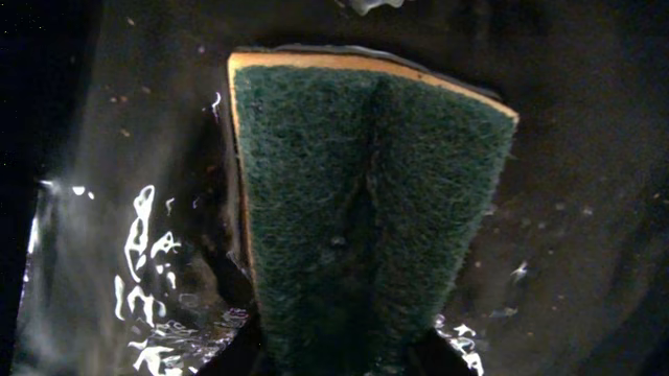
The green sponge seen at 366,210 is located 4 centimetres from the end effector's fingertips.
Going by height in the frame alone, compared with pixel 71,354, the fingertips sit higher.
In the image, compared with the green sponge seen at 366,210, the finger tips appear lower.
